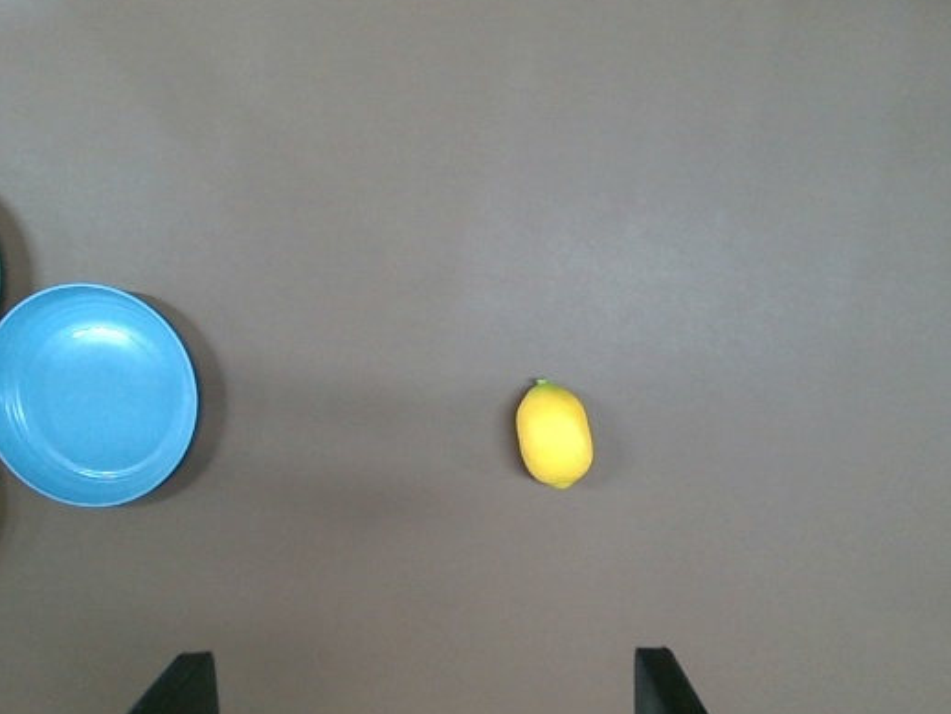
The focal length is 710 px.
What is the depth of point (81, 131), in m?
0.621
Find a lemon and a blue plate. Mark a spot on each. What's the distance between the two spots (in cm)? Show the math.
Lemon: pixel (549, 417), depth ≈ 56.2 cm
Blue plate: pixel (89, 380), depth ≈ 63.2 cm
Gap across the image ≈ 40.6 cm
Depth gap = 63.2 - 56.2 = 7.0 cm
Distance = √(gap across the image² + depth gap²) = √(40.6² + 7.0²) = 41.2 cm
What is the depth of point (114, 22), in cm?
61.1
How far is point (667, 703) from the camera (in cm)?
12.4
